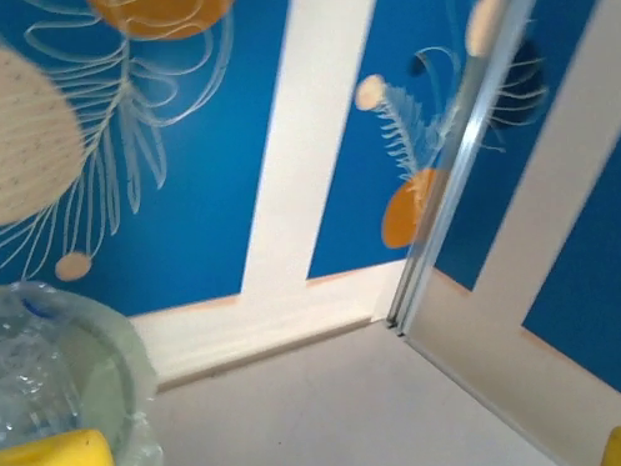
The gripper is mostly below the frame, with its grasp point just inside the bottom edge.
> Which way is the crushed bottle @ (x=3, y=377) from the fingertips, left or right, and how far? Roughly is fine.
21 centimeters left.
> how much further does the gripper need to advance to be level with the crushed bottle @ (x=3, y=377)
Roughly is fine.
~16 centimeters.
